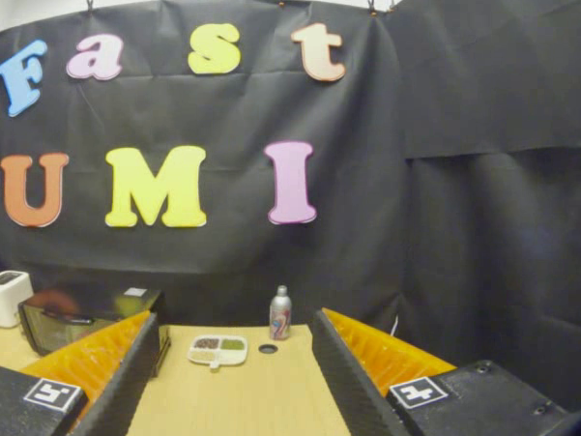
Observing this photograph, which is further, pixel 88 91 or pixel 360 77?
pixel 360 77

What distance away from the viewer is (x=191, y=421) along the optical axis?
1.525 ft

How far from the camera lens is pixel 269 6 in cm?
102.7

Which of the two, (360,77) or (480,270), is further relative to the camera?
(360,77)

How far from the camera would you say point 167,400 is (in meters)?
0.525

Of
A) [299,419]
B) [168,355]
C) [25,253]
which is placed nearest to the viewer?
[299,419]

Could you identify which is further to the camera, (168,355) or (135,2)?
(135,2)

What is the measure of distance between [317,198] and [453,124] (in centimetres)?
56.0

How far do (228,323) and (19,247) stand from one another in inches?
35.24

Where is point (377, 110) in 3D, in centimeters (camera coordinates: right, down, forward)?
(35.4, -45.8, 110.5)

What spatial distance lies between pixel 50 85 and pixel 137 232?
0.774 meters

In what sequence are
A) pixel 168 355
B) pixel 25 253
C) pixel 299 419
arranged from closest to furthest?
1. pixel 299 419
2. pixel 168 355
3. pixel 25 253

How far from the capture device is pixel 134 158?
959mm

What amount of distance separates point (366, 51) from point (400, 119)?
13.65 inches

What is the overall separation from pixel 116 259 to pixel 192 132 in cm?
58.5

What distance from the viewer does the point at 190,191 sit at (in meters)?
1.004

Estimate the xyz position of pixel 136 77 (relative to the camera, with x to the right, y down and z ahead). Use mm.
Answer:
(-551, -593, 933)

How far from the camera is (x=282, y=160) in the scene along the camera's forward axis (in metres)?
1.048

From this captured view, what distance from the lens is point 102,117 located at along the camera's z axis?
0.915 m

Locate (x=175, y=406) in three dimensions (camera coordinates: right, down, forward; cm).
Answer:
(-21.5, 46.3, 50.9)

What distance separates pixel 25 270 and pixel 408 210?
1.531 m

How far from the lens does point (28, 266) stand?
874mm

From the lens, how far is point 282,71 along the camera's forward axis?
1.047 meters
